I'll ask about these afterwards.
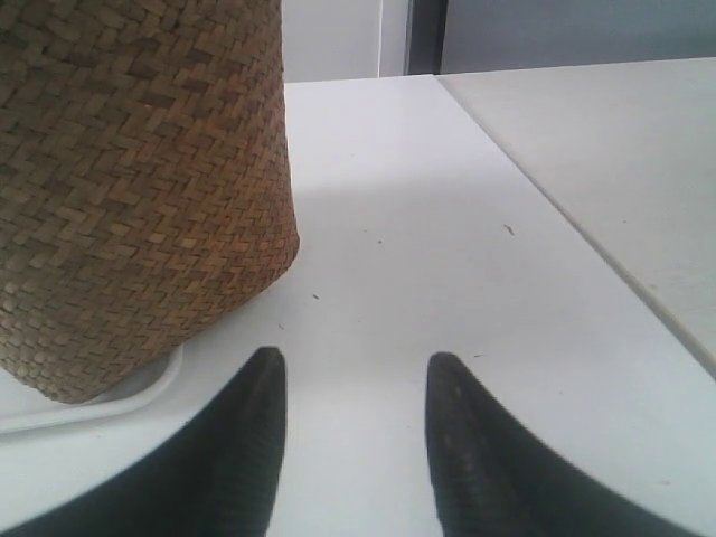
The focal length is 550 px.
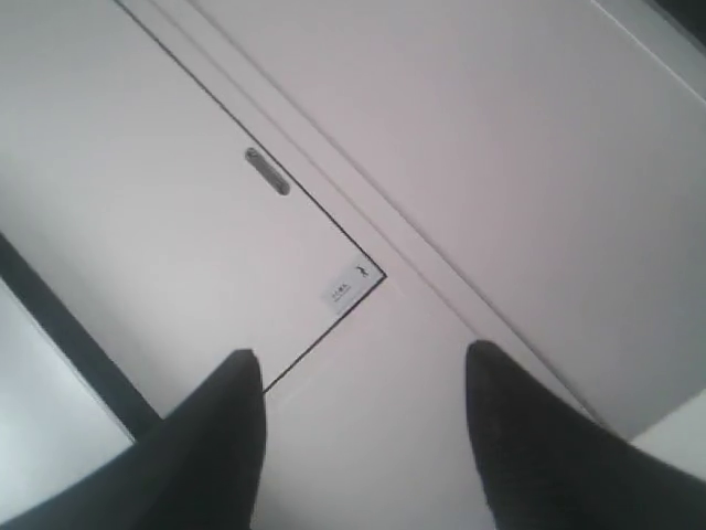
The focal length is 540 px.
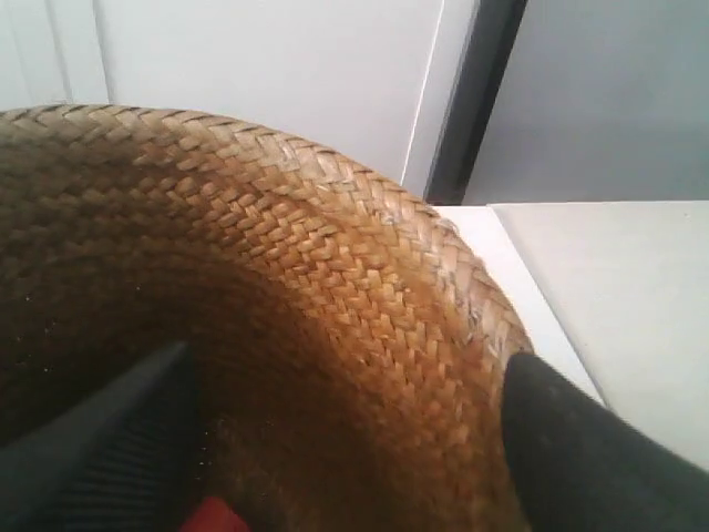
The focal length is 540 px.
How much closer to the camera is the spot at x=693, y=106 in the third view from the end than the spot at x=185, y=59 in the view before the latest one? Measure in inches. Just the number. 4.9
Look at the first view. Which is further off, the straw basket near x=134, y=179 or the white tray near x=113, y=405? white tray
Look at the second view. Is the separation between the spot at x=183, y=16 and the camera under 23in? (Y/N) N
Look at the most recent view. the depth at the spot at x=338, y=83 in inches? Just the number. 28.5
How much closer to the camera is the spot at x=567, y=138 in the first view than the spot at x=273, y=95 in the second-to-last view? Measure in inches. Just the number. 6.8
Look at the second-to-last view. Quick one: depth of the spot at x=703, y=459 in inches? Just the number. 21.0
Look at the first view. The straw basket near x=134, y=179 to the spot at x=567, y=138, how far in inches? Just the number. 18.9
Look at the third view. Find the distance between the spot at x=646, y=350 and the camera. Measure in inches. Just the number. 19.3
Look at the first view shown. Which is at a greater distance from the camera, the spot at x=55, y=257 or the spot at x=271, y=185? spot at x=271, y=185
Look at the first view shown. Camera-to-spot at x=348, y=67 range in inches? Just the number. 36.6
